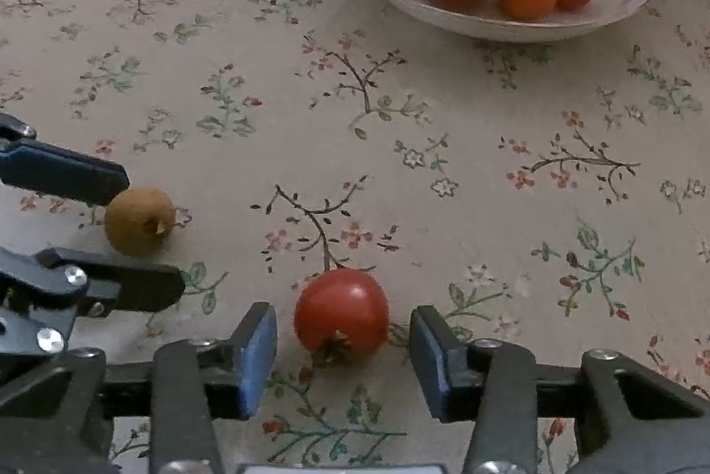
### To get the red tomato seen at (341, 310) to the small brown round fruit seen at (138, 217), which way does it have to go in the frame: down or up? Answer in JSON.
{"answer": "up"}

### Which way along the image's horizontal axis does the small brown round fruit seen at (138, 217) need to go to meet the red tomato seen at (341, 310)? Reply with left or right. Answer in JSON.
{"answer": "right"}

### If the fingers spread to 10 millimeters, is the red tomato seen at (341, 310) too wide for them? Answer in JSON.
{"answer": true}

